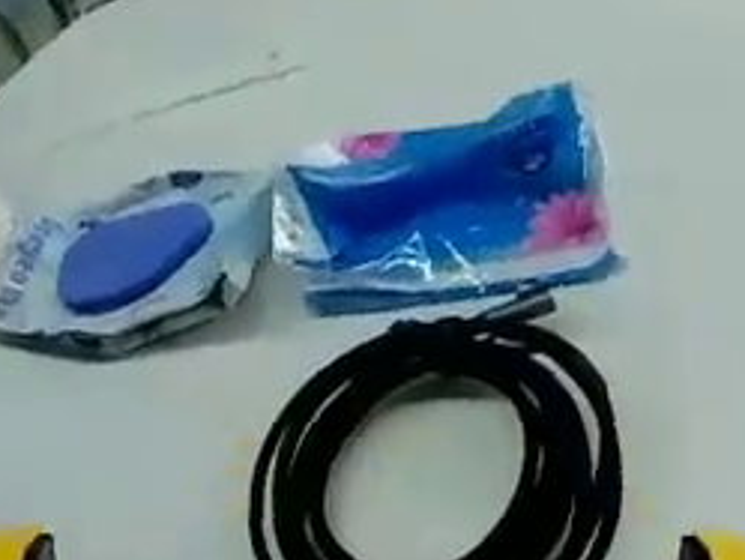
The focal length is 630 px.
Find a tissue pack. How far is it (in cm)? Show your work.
Position in the image: (456, 196)
Edges: (273, 252), (602, 175)
Span in pixels = √((602 − 273)² + (252 − 175)²) = 338 px
Actual span ≈ 14.1 cm
Distance from the camera = focal length × actual span ÷ span in pixels = 630 × 14.1 ÷ 338 = 26.3 cm
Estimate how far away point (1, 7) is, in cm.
310.1
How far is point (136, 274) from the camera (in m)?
0.315
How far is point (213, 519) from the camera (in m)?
0.205
